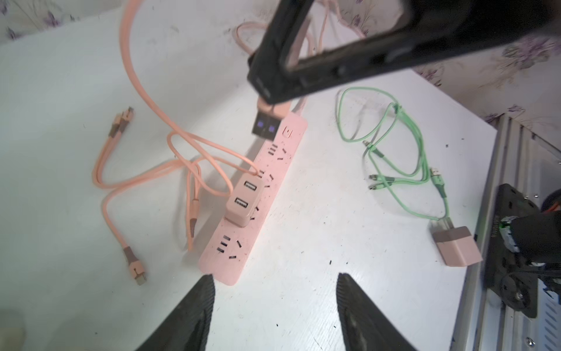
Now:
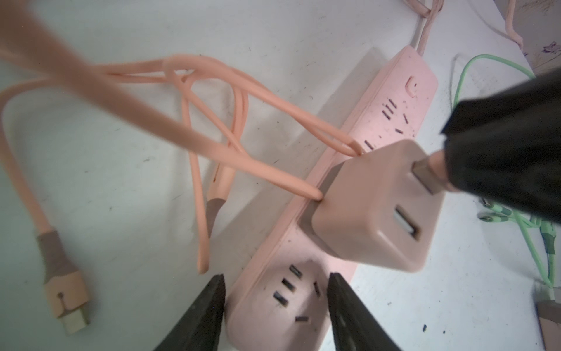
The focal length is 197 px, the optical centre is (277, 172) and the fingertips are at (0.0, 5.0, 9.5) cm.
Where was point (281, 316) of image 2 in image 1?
[222, 257]
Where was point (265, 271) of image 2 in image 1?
[212, 240]
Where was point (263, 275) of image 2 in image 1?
[211, 241]
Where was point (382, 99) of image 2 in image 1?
[267, 145]
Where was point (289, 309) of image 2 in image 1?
[225, 253]
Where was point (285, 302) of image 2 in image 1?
[223, 251]
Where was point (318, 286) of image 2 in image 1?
[239, 242]
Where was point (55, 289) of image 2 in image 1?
[132, 267]
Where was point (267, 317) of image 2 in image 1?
[215, 258]
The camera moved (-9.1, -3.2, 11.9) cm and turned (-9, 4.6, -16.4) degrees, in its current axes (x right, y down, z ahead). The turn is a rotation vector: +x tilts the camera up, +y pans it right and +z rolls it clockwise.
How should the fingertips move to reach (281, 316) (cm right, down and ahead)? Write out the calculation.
In image 1: (222, 257)
Lens distortion: small
With the camera's turn undone = (222, 257) rotated by (9, -4.6, 16.4) degrees = (190, 204)
Shift in y = 204 − 316 = -112 px
Pixels from centre = 204 − 172 = 32 px
Depth = (focal length × move down − pixels from centre × move ahead) / shift = (197 × (-3.2) − 32 × 11.9) / (-112) = (-630.4 − 380.8) / (-112) = -1011.2 / (-112) = 9.0 cm
Right of the camera ≈ 0.2 cm
Down from the camera ≈ 6.2 cm
Offset = (right, down, depth) − fingertips = (0.2, 6.2, 9.0) − (0.0, 5.0, 9.5) = (0.2, 1.2, -0.5) cm
Would the fingertips close on that exact spot? yes
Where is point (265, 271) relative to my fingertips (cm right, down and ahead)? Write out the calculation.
In image 1: (212, 240)
Lens distortion: small
With the camera's turn undone = (212, 240) rotated by (9, -4.6, 16.4) degrees = (184, 186)
Shift in y = 186 − 271 = -85 px
Pixels from centre = 186 − 172 = 14 px
Depth = (focal length × move down − pixels from centre × move ahead) / shift = (197 × (-3.2) − 14 × 11.9) / (-85) = (-630.4 − 166.6) / (-85) = -797 / (-85) = 9.4 cm
Right of the camera ≈ -0.6 cm
Down from the camera ≈ 4.4 cm
Offset = (right, down, depth) − fingertips = (-0.6, 4.4, 9.4) − (0.0, 5.0, 9.5) = (-0.6, -0.6, -0.1) cm
Would the fingertips close on that exact spot? yes
